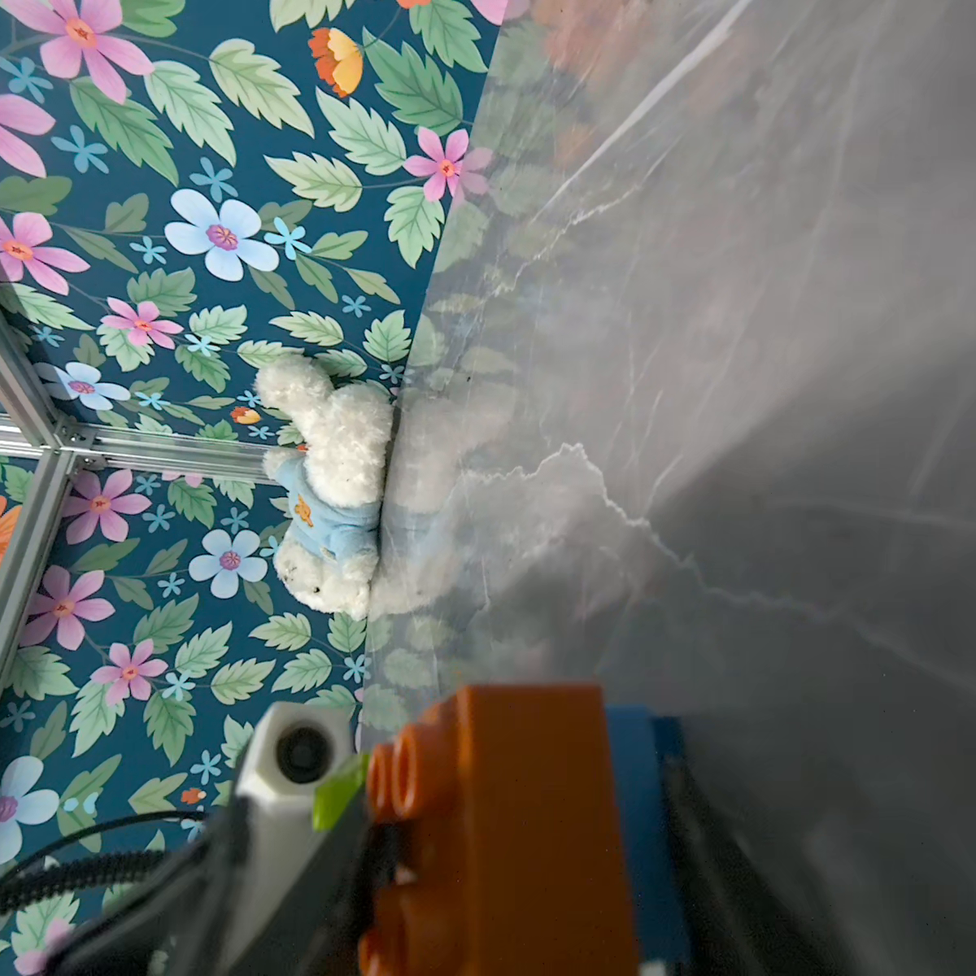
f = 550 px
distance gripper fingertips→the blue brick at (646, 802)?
about 22mm
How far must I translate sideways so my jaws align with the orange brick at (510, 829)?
1mm left
